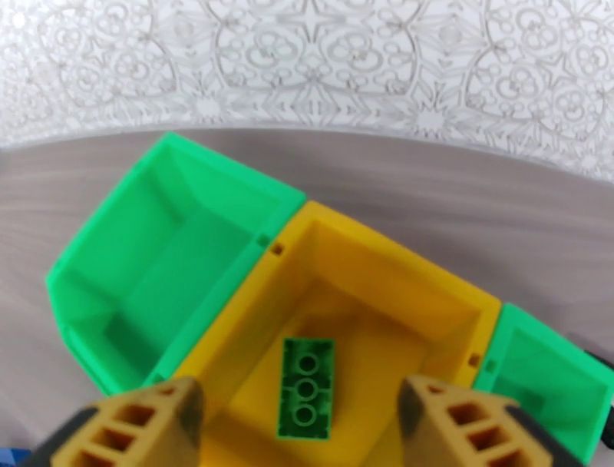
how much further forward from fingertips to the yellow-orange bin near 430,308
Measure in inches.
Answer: About 2.9 in, forward only.
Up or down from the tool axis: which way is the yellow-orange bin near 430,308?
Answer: Move the gripper down.
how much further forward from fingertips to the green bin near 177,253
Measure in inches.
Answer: About 6.1 in, forward only.
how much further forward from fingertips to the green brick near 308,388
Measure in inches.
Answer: About 2.3 in, forward only.
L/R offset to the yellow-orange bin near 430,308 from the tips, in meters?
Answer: Probably 0.070 m to the right.
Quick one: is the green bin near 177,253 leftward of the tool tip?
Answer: Yes.
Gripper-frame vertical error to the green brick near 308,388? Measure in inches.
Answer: The gripper should go 3.0 in down.
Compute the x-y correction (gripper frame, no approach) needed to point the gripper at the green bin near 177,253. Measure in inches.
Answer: Go 4.1 in to the left and 1.6 in down.
